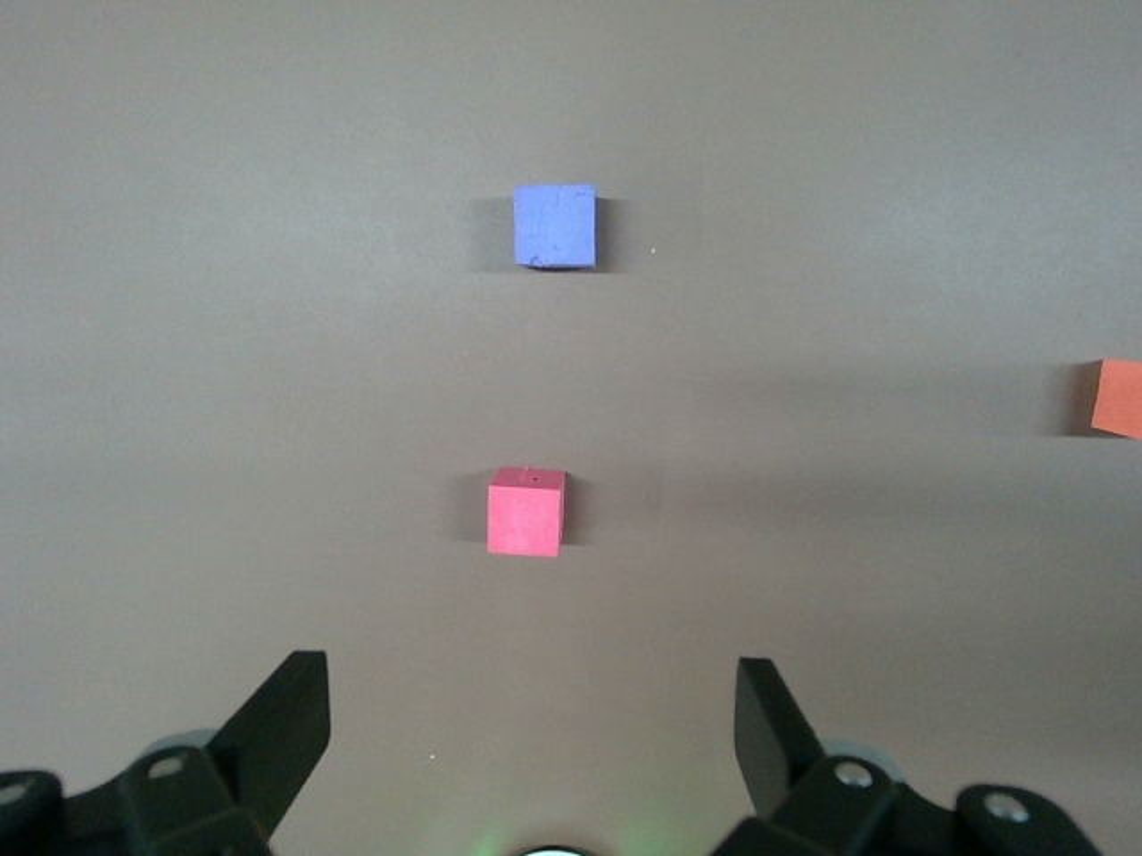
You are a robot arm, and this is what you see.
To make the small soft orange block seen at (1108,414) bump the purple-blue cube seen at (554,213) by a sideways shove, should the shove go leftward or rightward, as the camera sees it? leftward
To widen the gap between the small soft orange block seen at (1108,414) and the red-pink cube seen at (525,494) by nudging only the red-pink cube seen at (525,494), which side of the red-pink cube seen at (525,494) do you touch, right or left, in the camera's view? right
